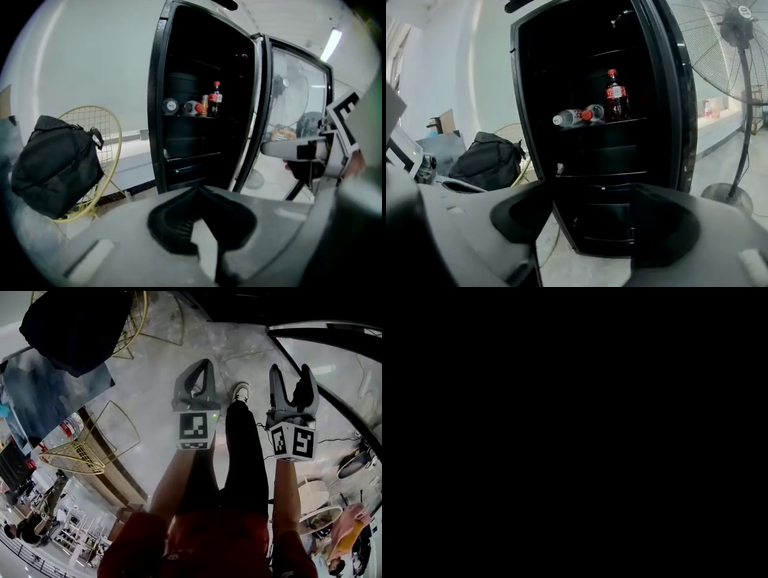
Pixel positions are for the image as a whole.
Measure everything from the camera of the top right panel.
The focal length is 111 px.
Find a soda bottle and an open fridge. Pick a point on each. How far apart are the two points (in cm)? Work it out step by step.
Soda bottle: pixel (613, 102), depth ≈ 33.9 cm
Open fridge: pixel (599, 157), depth ≈ 56.1 cm
Gap across the image ≈ 23.5 cm
Depth gap = 56.1 − 33.9 = 22.2 cm
Straight-line distance = √(gap across the image² + depth gap²) = √(23.5² + 22.2²) = 32.3 cm
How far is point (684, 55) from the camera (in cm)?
13.4
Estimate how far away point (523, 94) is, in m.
0.268
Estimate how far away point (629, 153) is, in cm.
51.9
